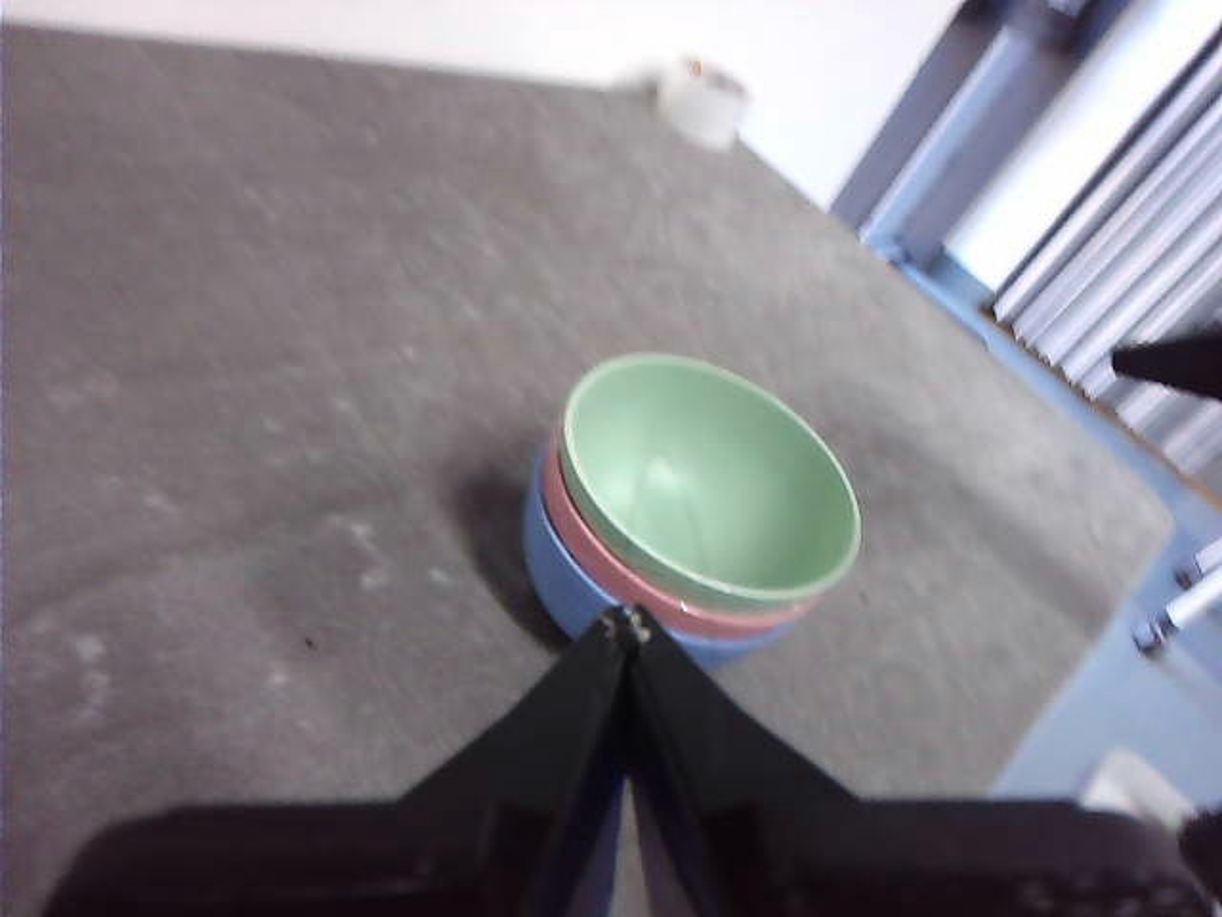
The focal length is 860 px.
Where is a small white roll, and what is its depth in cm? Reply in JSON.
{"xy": [699, 104], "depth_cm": 105.3}
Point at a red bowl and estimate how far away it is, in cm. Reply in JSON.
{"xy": [587, 541], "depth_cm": 35.9}
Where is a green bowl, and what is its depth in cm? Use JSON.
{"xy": [709, 476], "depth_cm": 48.7}
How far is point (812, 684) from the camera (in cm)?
49.6
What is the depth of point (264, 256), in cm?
55.6
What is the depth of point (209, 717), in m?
0.34
